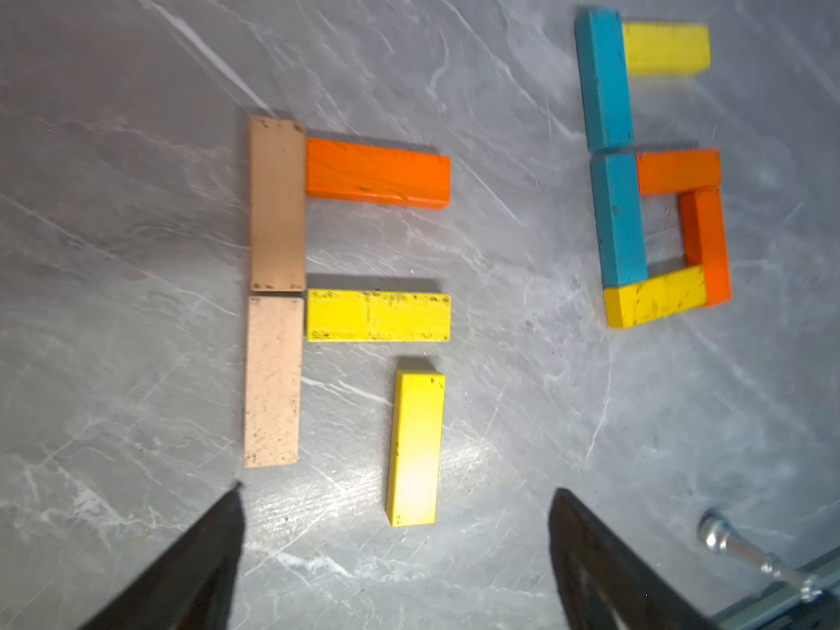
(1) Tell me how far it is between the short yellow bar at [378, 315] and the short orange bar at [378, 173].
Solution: 79 millimetres
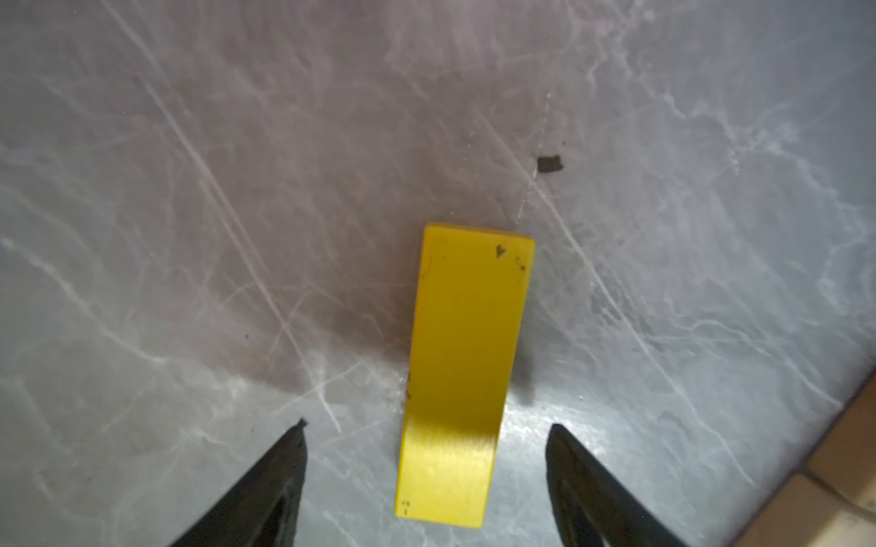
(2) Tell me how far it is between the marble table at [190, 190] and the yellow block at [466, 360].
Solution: 96 millimetres
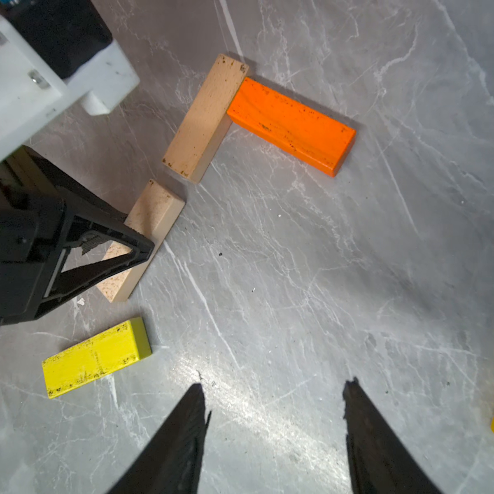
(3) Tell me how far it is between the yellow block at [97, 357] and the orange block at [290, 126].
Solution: 216 millimetres
